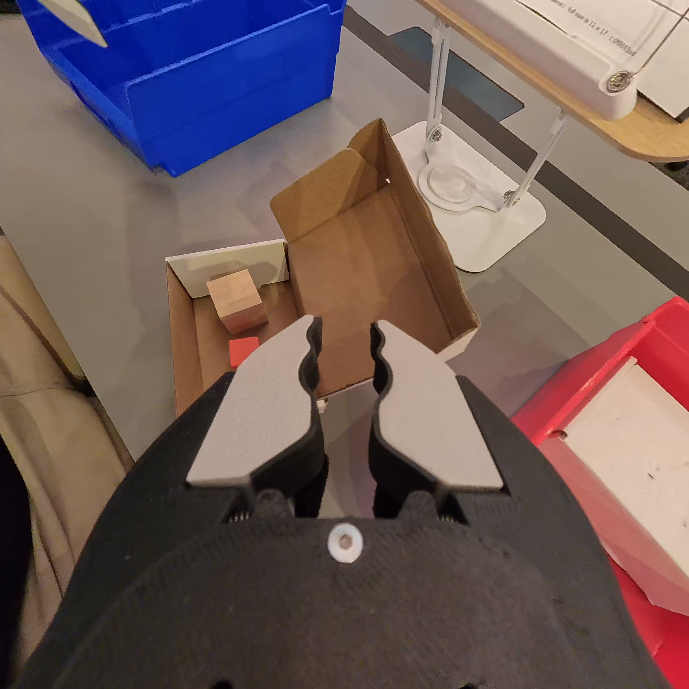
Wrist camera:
Input: What distance is the point at x=147, y=65 from the camera at (inches)?
Output: 15.7 inches
Input: From the viewpoint of this shot, is the point at x=673, y=189 under 13 inches away?
Output: no
Input: Measure the point at x=147, y=65 to the point at x=349, y=251, straight line. (in inches)
Output: 17.6 inches
Input: Give me the depth of the point at x=215, y=27. (in inches)
Output: 16.6 inches
Input: What is the depth value of the point at x=408, y=454 (inches)?
Output: 2.7 inches
